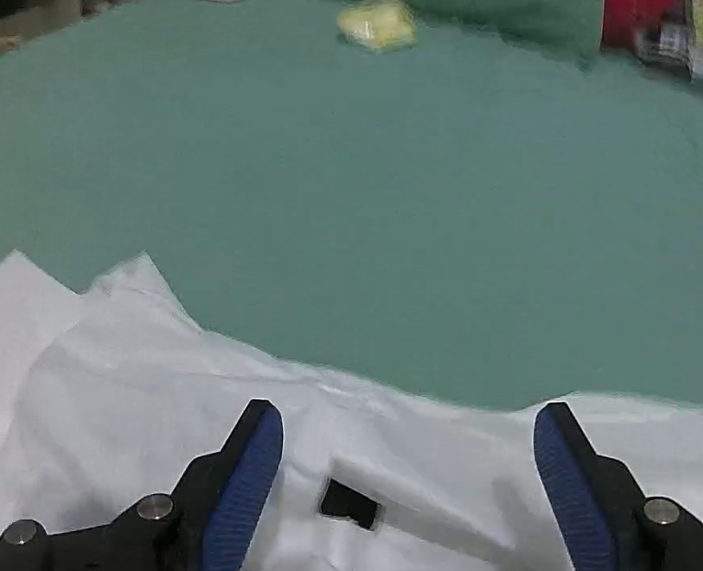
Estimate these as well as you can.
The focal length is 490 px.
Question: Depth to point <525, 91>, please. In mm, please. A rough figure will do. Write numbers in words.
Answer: Four hundred twenty-one millimetres.

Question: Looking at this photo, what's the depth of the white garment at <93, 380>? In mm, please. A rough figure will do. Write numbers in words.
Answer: One hundred fifty-seven millimetres.

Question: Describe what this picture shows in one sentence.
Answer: Two black and blue gripper fingers are over a crumpled white cloth with a small black patch, lying on a plain green surface with a few items at the far edge.

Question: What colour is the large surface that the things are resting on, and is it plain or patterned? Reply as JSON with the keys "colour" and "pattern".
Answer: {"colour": "green", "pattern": "plain"}

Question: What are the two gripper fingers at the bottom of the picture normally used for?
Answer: Grasping and holding objects

